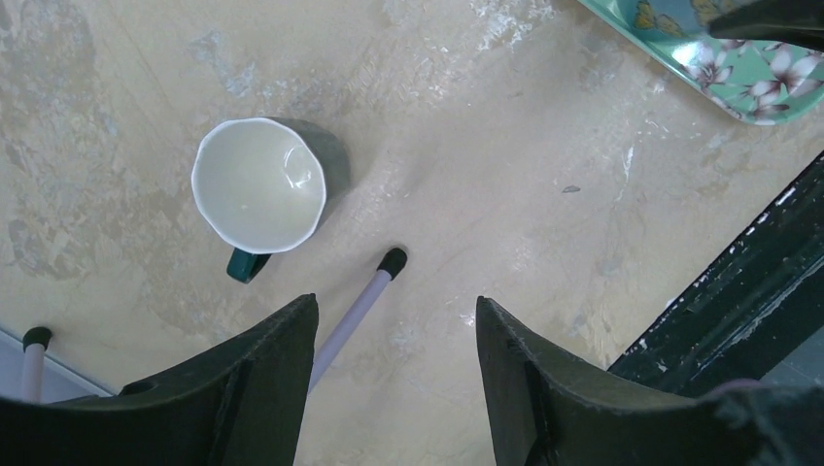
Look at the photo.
Query: Should a stitched panorama frame go on the right or left edge to reveal more space on the mug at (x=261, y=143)'s side of the gripper?
Result: left
Query: Is the pixel column number of the tray at (x=759, y=77) lower than that of the image's centre column?
Result: no
Query: In the camera view, is neither 'the gripper is left of the mug' nor 'the mug is right of the gripper' false?
Result: no
